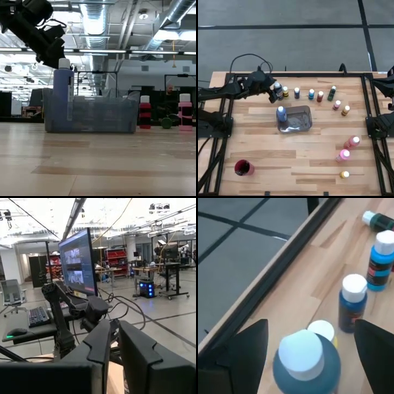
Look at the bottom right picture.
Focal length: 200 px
Input: how wide is the dark blue bottle at (351,303), more than 79 mm? True or false?
Output: False
